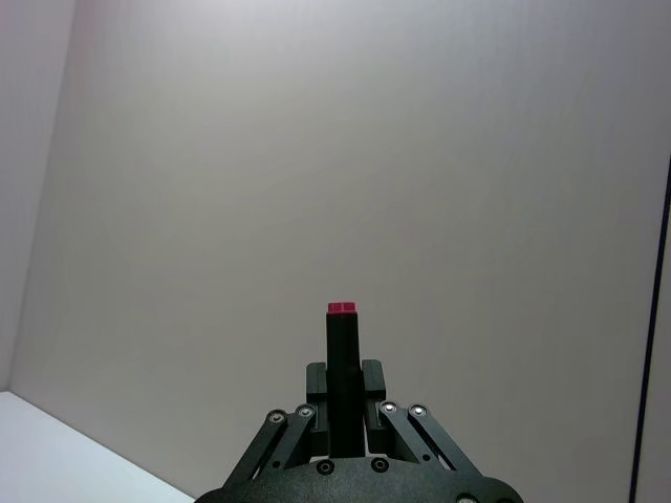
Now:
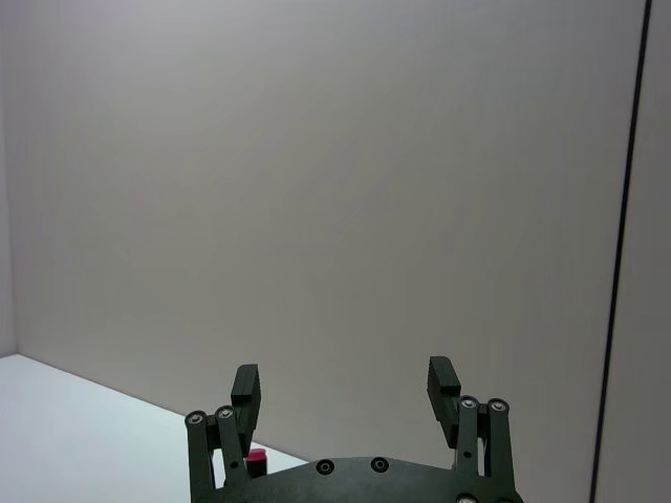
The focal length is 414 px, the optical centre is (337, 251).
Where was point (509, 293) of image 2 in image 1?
[512, 392]
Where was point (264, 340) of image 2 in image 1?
[255, 406]
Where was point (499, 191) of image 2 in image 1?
[509, 287]
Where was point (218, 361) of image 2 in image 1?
[204, 422]
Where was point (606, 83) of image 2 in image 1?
[618, 198]
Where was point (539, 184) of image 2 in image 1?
[549, 286]
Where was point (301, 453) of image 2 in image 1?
out of view
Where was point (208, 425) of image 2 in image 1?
on the gripper
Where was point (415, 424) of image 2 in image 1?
out of view
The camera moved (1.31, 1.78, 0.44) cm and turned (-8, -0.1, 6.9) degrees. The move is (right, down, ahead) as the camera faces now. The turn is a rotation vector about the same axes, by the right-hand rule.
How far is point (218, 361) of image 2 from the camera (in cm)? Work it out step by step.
Match in image 1: (204, 422)
Lens distortion: small
Corrected for the turn = (204, 422) rotated by (8, 0.1, -6.9) degrees = (228, 371)
Disparity in x = 228 - 218 = 10 px
Pixels from centre = 228 - 337 = -109 px
Depth = (focal length × move right - pixels from centre × move ahead) / disparity = (414 × 1.31 - (-109) × 0.44) / 10 = (542.34 - (-47.96)) / 10 = 590.3 / 10 = 59.0 cm
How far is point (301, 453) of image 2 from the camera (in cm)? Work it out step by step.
Match in image 1: out of view, so can't triangulate
Estimated depth ≈ 55.0 cm
